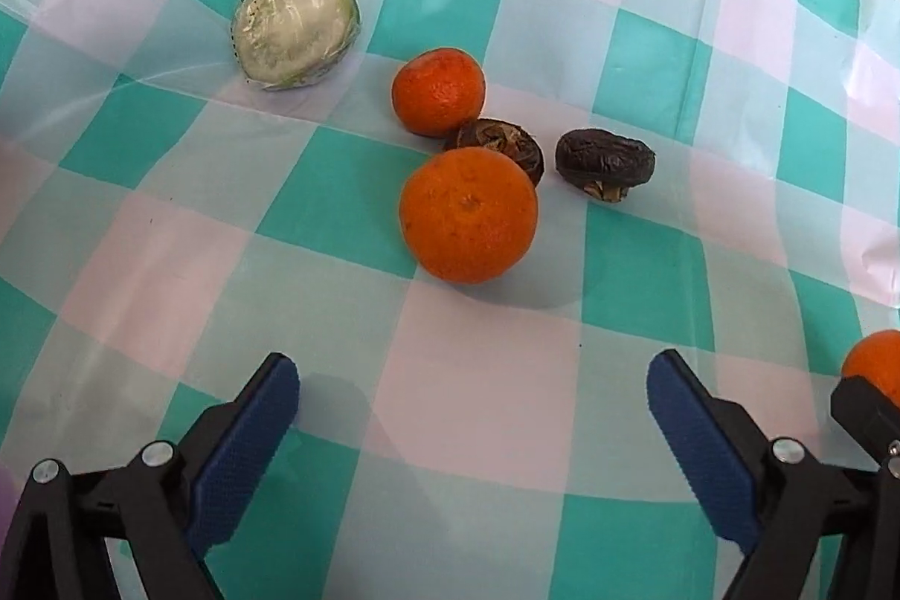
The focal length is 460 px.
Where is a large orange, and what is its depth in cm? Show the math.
Location: (470, 205)
Edges: (415, 256), (523, 171)
Span in pixels = sqrt((523 - 415)**2 + (256 - 171)**2) = 137 px
Real span ~ 4.0 cm
Depth = focal length * real span / span in pixels = 460 * 4.0 / 137 = 13.4 cm
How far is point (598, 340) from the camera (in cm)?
14.5
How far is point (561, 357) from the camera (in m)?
0.139
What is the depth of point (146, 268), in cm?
12.5
